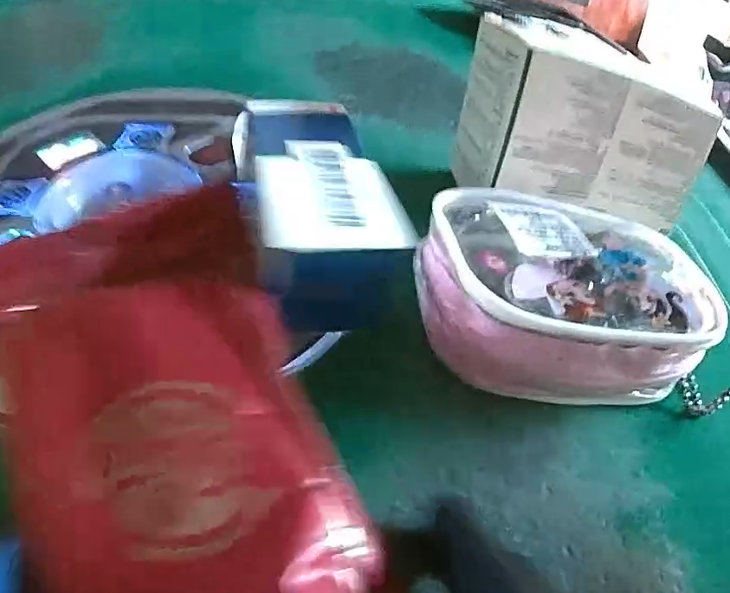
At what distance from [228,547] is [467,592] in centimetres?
4.7

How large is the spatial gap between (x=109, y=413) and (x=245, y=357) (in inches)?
1.14

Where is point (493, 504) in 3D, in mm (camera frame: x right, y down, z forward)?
(34, 50, 123)

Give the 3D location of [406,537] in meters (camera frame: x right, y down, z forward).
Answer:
(0.011, 0.053, 0.111)

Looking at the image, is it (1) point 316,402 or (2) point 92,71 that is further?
(2) point 92,71

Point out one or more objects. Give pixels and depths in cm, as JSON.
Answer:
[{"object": "pink pouch", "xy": [571, 309], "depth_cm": 12.5}, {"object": "green table", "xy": [545, 499], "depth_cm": 12.6}, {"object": "red foil pouch", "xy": [208, 508], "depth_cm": 8.0}, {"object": "blue-and-white carton", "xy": [329, 222], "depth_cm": 12.0}, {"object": "white box", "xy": [580, 136], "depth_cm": 15.6}]

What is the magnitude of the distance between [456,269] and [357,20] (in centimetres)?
31.0

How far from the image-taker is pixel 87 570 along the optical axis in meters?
0.071

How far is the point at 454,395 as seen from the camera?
0.472 ft

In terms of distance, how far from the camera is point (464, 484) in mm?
126

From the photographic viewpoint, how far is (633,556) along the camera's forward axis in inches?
4.68

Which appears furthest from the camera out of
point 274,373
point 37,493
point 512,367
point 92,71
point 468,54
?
point 468,54

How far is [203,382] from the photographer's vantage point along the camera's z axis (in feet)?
0.313

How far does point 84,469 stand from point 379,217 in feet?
0.274

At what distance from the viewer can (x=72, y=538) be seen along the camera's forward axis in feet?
0.244

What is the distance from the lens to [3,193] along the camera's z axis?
0.170m

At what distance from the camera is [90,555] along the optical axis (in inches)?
2.86

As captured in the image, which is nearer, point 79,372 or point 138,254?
point 79,372
